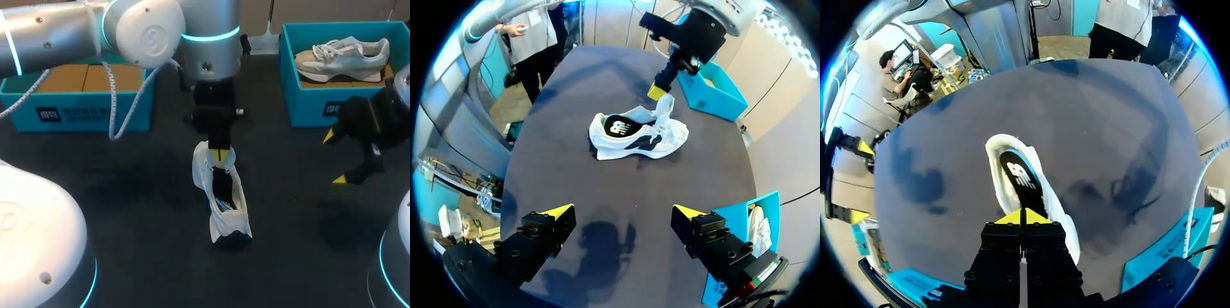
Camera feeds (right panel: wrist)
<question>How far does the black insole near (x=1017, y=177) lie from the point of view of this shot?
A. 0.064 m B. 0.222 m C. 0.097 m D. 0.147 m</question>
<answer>B</answer>
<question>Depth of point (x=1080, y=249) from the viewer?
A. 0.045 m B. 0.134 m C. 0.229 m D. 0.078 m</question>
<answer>C</answer>
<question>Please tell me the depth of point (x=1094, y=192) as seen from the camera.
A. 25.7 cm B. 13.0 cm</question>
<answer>A</answer>
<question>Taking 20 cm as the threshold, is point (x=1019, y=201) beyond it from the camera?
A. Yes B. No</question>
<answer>A</answer>
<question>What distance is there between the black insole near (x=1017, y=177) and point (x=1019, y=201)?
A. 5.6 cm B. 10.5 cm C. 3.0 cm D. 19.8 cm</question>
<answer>A</answer>
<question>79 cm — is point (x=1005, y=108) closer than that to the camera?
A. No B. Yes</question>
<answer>B</answer>
